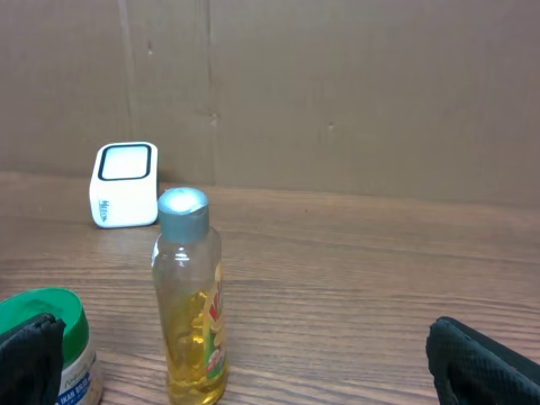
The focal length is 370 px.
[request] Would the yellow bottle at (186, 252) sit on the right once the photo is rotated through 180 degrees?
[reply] yes
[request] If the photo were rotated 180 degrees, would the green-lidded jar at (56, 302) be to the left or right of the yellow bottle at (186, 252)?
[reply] right
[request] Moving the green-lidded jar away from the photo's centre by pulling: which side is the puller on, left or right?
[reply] left
